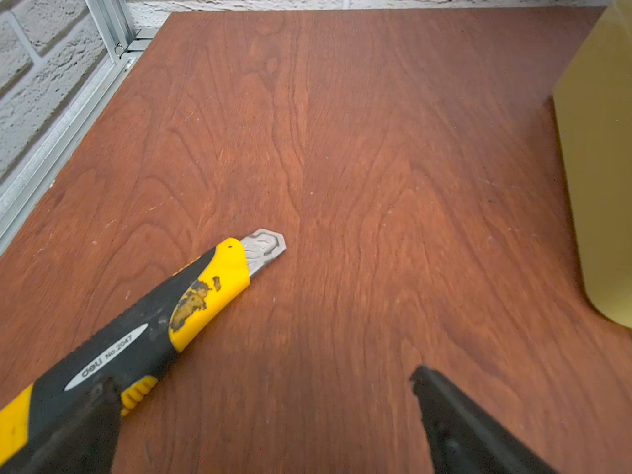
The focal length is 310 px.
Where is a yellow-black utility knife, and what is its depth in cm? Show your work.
Location: (134, 349)
Opposite edges: (104, 327), (151, 388)
Apparent size = √((151 - 104)² + (388 - 327)²) = 77 px
Real size ≈ 3.5 cm
Distance = focal length × real size / apparent size = 310 × 3.5 / 77 = 14.1 cm
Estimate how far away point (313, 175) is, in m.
0.218
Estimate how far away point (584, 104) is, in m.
0.195
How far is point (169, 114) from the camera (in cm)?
27.5
